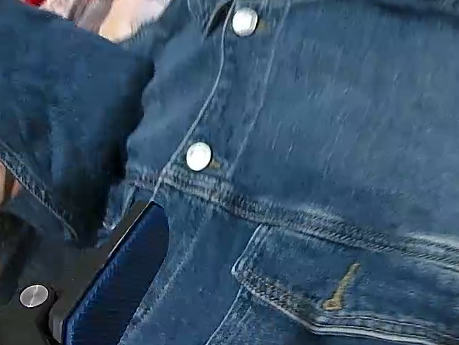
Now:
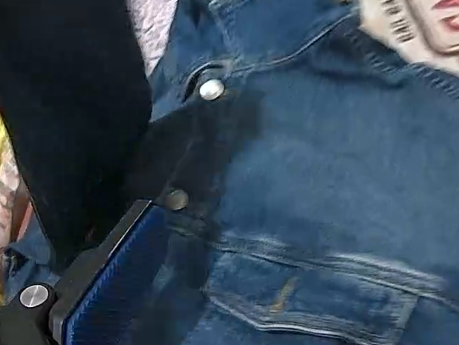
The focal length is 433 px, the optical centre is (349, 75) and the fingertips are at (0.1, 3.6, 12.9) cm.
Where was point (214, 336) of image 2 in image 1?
[249, 335]
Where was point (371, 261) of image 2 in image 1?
[455, 244]
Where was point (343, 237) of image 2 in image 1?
[414, 211]
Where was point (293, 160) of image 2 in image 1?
[347, 112]
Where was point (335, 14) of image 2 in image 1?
out of view
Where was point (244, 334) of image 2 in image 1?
[288, 332]
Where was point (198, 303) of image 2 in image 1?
[227, 289]
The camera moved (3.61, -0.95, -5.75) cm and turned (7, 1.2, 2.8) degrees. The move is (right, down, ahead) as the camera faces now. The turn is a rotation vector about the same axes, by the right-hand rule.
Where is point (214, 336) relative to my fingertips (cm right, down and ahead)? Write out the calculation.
Same point in image 1: (249, 335)
Lens distortion: too large to triangulate
Estimated depth ~ 21.2 cm
Right of the camera ~ -8.0 cm
Down from the camera ~ 15.4 cm
From the fingertips = (right, down, depth) - fingertips = (-8.0, 15.4, 21.2) - (0.1, 3.6, 12.9) = (-8.1, 11.8, 8.3) cm
Between the fingers? no
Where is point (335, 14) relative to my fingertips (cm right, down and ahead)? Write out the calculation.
Same point in image 1: out of view, so can't triangulate
Estimated depth ~ 32.9 cm
Right of the camera = (x - centre x) * depth / focal length = (335 - 349) * 32.9 / 433 = -1.1 cm
Down from the camera = (y - centre y) * depth / focal length = (14 - 75) * 32.9 / 433 = -4.6 cm
From the fingertips = (right, down, depth) - fingertips = (-1.1, -4.6, 32.9) - (0.1, 3.6, 12.9) = (-1.2, -8.2, 20.0) cm
Between the fingers? no
